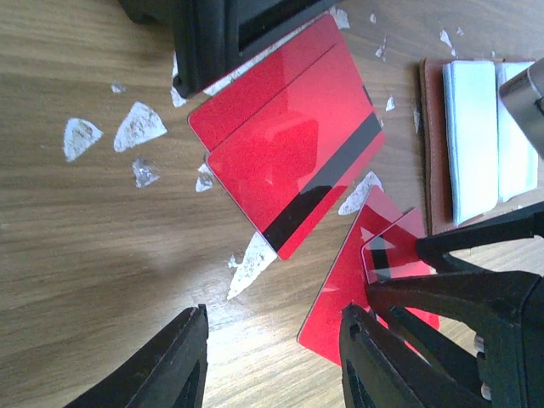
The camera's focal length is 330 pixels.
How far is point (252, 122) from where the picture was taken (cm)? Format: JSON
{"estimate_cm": 12.6}
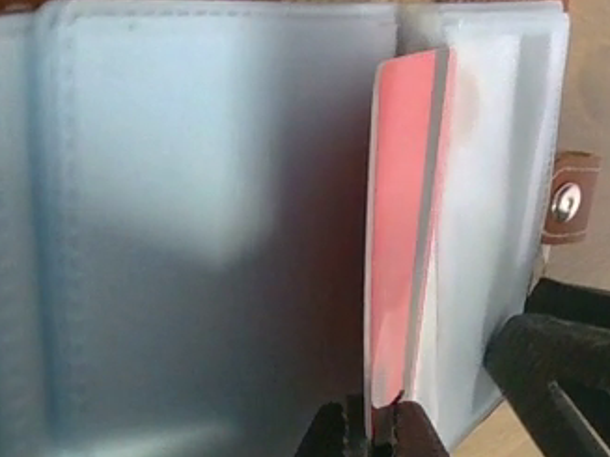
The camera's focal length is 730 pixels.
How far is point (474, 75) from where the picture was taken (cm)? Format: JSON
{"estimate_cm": 13.0}
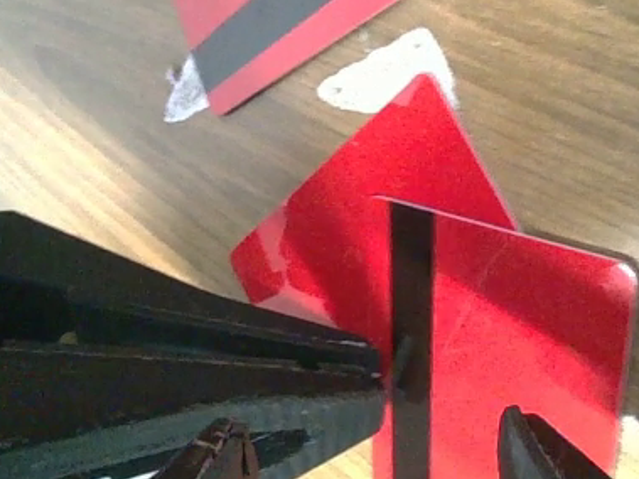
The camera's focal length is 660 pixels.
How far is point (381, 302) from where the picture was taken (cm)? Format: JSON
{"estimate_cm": 13.5}
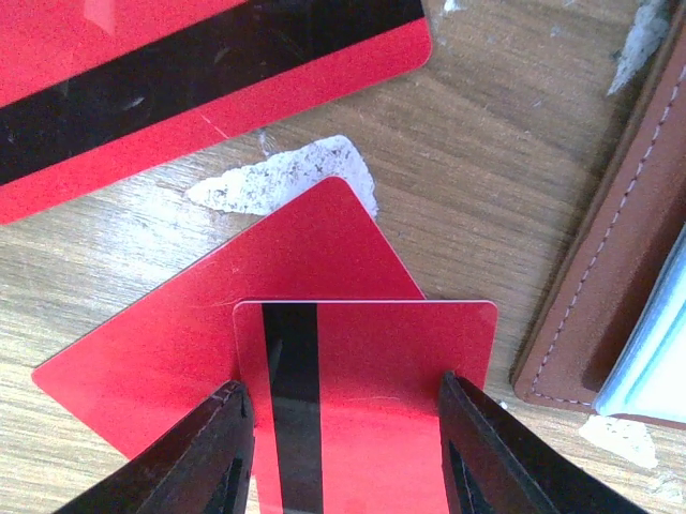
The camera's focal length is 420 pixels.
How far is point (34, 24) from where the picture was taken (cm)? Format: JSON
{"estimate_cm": 6.4}
